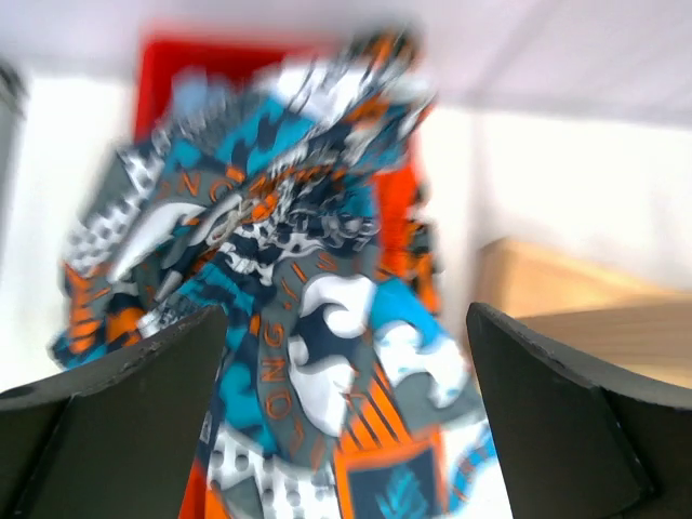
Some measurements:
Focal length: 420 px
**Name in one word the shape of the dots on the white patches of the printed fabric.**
round

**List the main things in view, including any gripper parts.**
patterned fabric, red container, wooden object, two dark gripper fingers

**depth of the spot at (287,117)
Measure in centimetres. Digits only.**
34.2

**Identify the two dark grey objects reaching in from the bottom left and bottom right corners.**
They are the fingers of the gripper.

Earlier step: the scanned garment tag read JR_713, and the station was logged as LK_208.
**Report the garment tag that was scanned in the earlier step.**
JR_713

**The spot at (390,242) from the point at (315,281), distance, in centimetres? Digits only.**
10.1

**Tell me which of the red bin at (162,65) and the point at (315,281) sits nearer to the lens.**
point at (315,281)

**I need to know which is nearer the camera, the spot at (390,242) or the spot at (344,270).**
spot at (344,270)

